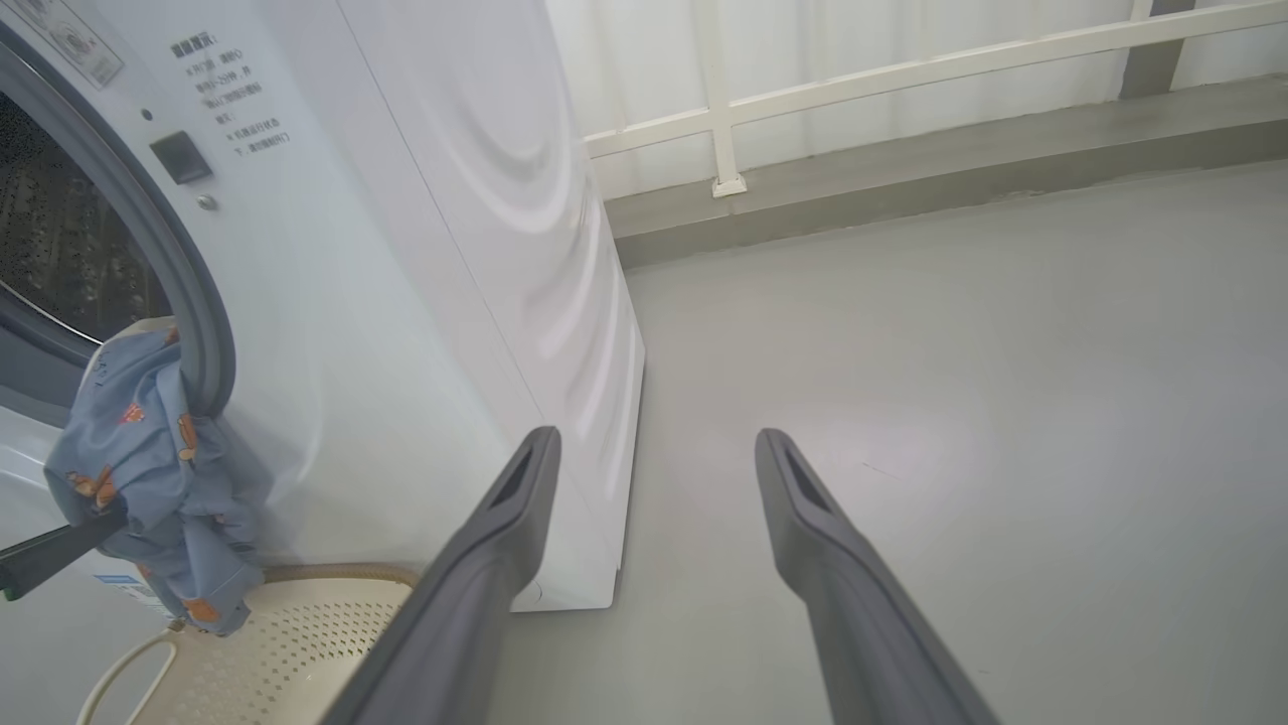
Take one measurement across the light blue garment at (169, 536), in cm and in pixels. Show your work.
True size ≈ 22.5 cm
Opposite edges: (93, 368), (212, 630)
Size in pixels = √((212 - 93)² + (630 - 368)²) = 288 px
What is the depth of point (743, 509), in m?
0.553
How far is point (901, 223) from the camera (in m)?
0.954
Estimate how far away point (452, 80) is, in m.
0.304
